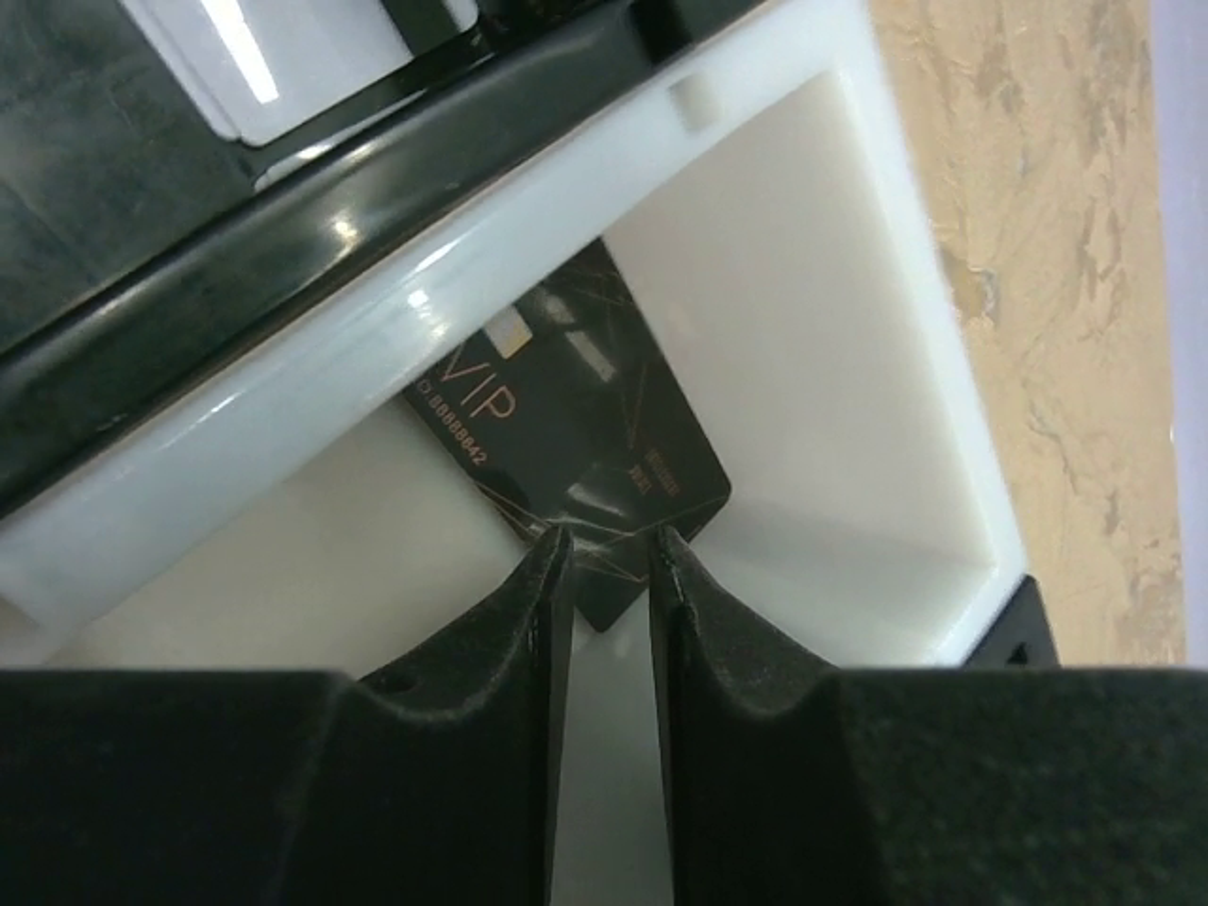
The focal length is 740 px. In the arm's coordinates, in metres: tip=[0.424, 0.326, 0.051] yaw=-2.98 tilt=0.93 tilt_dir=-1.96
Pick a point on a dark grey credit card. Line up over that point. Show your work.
Dark grey credit card: at (559, 406)
Going straight down, the gripper lands at: (541, 516)
Error right in the picture ≈ 0.004 m
Error up in the picture ≈ 0.026 m
Picture right, in the arm's axes = (cos(yaw), sin(yaw)) = (cos(-2.98), sin(-2.98)) = (-0.987, -0.161)
Picture up, in the arm's axes = (-sin(yaw), cos(yaw)) = (0.161, -0.987)
Move = error right × picture right + error up × picture up = 0.004 × (-0.987, -0.161) + 0.026 × (0.161, -0.987) = (0.000, -0.026) m
Goal = tip + move = (0.424, 0.326) + (0.000, -0.026) = (0.424, 0.300) m
Length of the move = √(0.000² + (-0.026)²) = 0.026 m
Lined up before the move (within 0.02 m)? 0.026 ≥ 0.02, so no
